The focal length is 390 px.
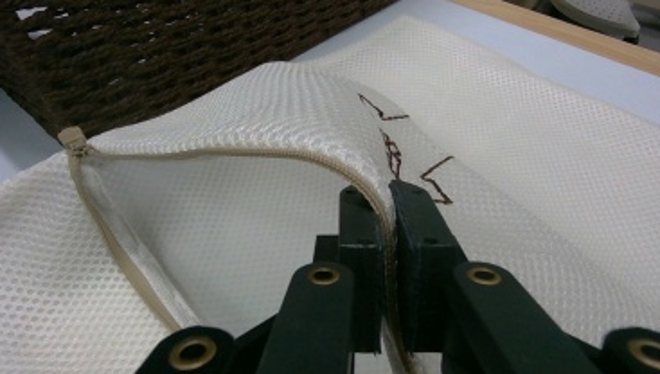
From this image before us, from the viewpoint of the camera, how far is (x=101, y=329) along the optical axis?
171 millimetres

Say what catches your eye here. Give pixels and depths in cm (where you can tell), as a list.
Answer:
- basket wall [193,35]: 24.6 cm
- mesh bag [552,153]

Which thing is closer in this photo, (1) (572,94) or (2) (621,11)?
(1) (572,94)

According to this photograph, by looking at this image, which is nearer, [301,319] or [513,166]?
[301,319]

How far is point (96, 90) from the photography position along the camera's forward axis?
22.1 cm

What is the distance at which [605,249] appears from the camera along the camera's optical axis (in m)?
0.20

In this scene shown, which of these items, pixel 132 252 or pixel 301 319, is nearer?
pixel 301 319

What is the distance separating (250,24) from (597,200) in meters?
0.25

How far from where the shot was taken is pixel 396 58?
1.052ft

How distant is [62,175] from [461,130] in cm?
22.7

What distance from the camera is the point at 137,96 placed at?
24.0 cm

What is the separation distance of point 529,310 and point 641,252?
0.623 feet

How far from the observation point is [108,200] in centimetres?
19.3

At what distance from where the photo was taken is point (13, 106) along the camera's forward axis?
0.28 metres

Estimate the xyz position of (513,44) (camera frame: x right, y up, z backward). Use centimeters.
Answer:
(16.6, 12.9, -34.4)

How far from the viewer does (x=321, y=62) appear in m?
0.32

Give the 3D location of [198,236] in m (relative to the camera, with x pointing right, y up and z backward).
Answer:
(-0.067, -0.025, -0.204)
